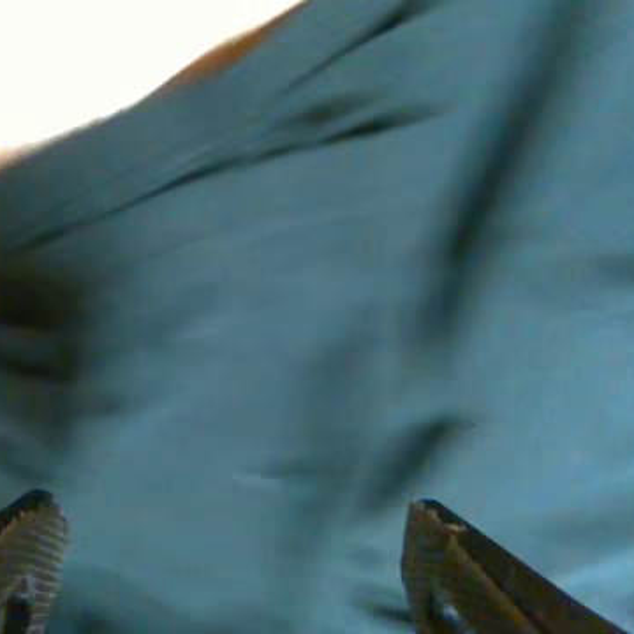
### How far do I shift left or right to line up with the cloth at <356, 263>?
right by 3.9 centimetres

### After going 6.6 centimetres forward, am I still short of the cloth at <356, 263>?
yes

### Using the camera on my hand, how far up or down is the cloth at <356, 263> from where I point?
up by 0.9 centimetres

